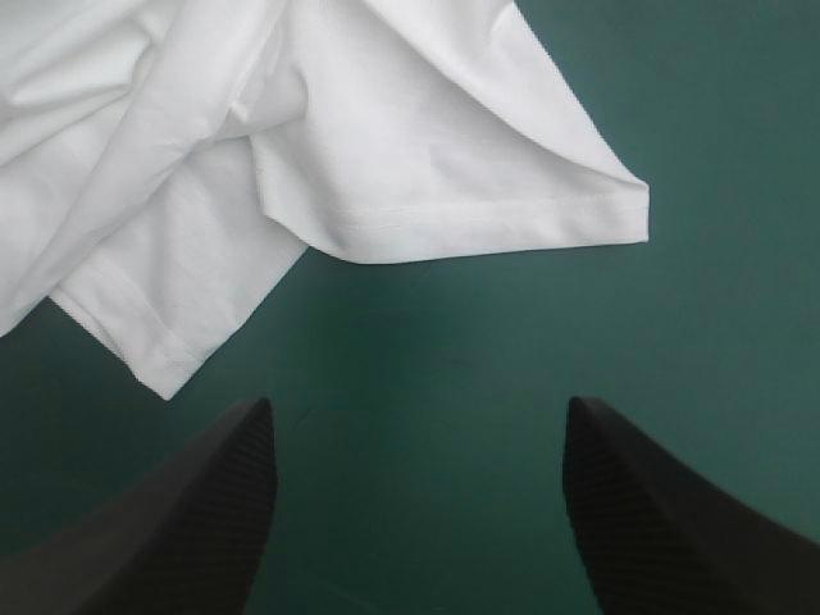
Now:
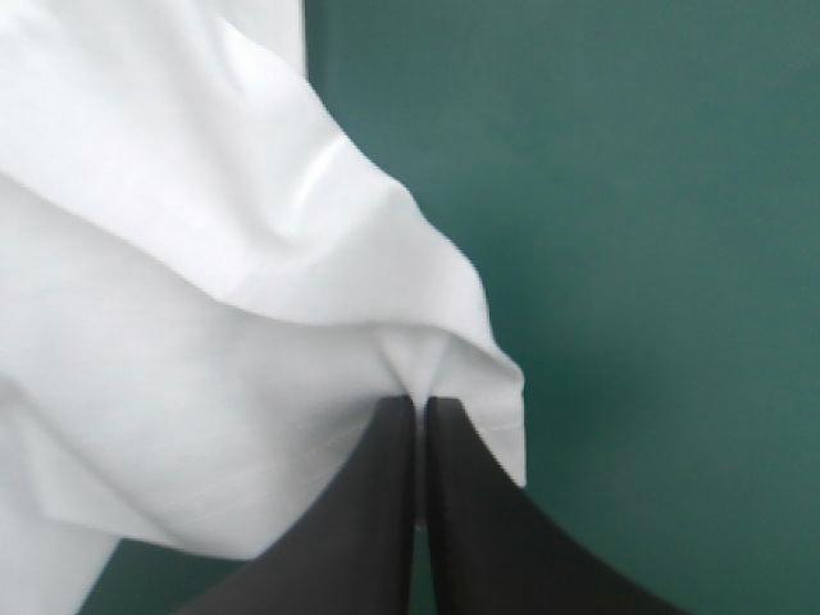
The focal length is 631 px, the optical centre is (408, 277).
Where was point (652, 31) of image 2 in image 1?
out of view
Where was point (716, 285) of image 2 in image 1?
[726, 136]
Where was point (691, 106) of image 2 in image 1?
[731, 20]
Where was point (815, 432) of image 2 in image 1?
[765, 237]
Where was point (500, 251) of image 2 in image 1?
[600, 93]
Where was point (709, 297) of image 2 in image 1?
[720, 144]
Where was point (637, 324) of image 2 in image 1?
[675, 155]
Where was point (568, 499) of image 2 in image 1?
[613, 264]
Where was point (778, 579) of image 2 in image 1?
[729, 328]
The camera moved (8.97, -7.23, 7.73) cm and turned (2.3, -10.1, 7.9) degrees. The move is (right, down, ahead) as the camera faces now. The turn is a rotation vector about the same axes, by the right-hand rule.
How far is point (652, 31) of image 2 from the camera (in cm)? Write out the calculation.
Match in image 1: out of view, so can't triangulate
Estimated depth ~ 16.4 cm
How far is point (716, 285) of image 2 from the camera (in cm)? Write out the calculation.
Match in image 1: (726, 136)
Lens distortion: small
With the camera's turn undone = (726, 136) rotated by (-2.3, 10.1, -7.9) degrees = (852, 94)
Shift in y = 94 - 285 = -191 px
Pixels from centre = 94 - 277 = -183 px
Depth = (focal length * move down - pixels from centre * move ahead) / shift = (631 * (-7.23) - (-183) * 7.73) / (-191) = (-4562.13 - (-1414.59)) / (-191) = -3147.54 / (-191) = 16.5 cm
